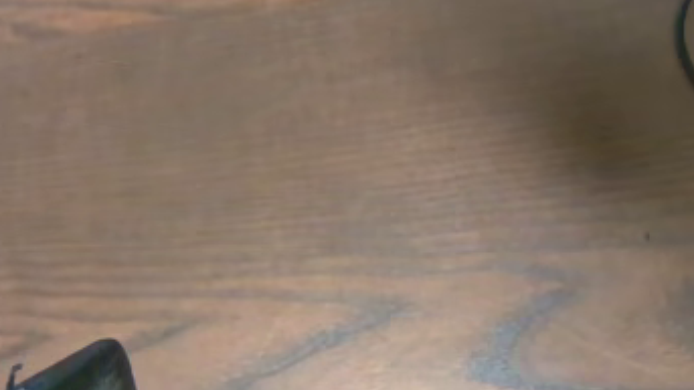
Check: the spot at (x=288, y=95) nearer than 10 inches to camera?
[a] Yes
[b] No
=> [b] No
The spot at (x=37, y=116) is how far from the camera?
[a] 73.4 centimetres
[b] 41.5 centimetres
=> [b] 41.5 centimetres
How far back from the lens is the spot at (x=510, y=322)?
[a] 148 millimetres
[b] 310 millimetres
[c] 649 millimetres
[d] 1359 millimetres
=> [b] 310 millimetres
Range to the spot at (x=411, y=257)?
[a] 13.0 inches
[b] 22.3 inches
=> [a] 13.0 inches
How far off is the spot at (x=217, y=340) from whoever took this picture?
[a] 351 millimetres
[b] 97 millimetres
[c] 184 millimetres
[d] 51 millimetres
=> [a] 351 millimetres
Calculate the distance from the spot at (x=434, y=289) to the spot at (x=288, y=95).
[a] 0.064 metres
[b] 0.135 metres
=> [b] 0.135 metres
